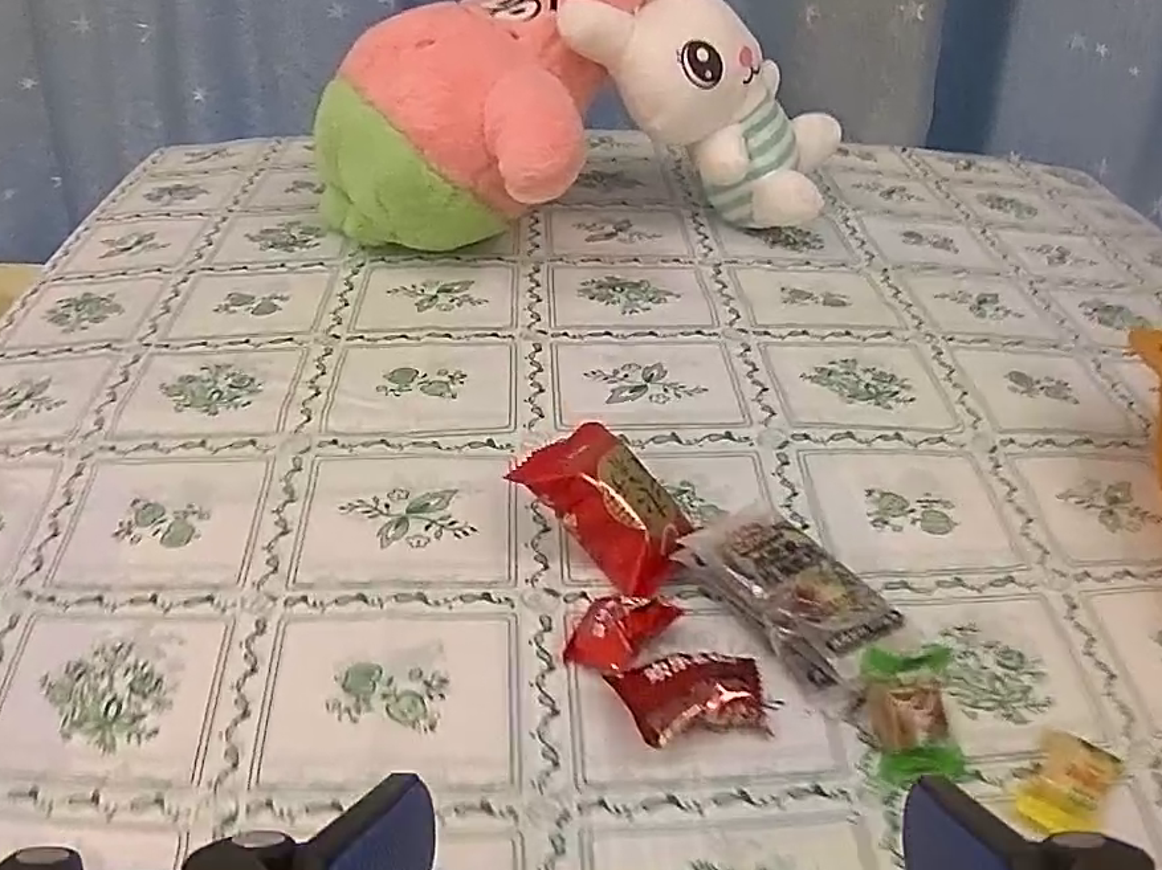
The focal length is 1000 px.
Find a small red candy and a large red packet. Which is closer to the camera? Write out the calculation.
Small red candy: pixel (686, 691), depth ≈ 29.7 cm
Large red packet: pixel (614, 506), depth ≈ 33.7 cm
Depths: 29.7 < 33.7
Closer to the camera: small red candy
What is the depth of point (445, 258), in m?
0.517
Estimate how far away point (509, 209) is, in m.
0.496
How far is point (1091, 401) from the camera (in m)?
0.465
